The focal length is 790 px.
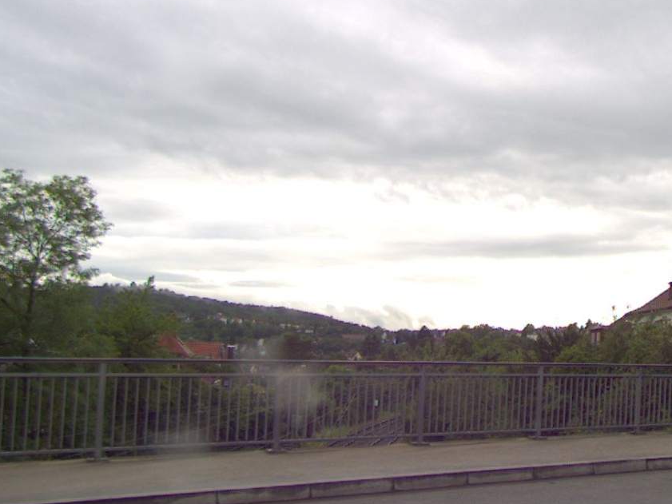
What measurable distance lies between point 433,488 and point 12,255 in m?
28.6

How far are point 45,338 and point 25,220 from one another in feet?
15.0

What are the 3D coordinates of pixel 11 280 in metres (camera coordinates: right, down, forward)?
(-12.71, 1.21, 32.65)

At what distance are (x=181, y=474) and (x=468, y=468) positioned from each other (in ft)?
10.9

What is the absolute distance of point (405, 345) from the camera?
55614mm

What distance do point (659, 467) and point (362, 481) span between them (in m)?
4.50

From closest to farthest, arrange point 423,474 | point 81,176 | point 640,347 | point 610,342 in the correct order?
point 423,474 → point 640,347 → point 610,342 → point 81,176

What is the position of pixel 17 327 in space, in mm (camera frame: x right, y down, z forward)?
(-14412, 3411, 37374)

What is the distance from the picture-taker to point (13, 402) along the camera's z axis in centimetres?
3453

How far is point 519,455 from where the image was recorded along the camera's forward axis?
400 inches

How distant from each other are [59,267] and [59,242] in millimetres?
1774

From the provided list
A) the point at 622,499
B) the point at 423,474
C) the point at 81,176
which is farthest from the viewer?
the point at 81,176

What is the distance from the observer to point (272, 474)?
8.47 meters

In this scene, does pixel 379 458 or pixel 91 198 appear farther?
pixel 91 198

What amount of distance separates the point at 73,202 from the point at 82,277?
6700mm

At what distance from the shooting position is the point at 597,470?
1002 centimetres

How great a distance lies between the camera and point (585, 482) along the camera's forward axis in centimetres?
883

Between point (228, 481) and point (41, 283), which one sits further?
point (41, 283)

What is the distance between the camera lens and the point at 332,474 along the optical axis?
851 cm

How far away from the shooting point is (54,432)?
123 ft

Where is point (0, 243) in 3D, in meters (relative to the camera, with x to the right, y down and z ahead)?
(-12.77, -0.21, 31.88)

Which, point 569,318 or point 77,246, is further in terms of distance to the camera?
point 77,246

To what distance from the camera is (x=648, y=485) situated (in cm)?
873
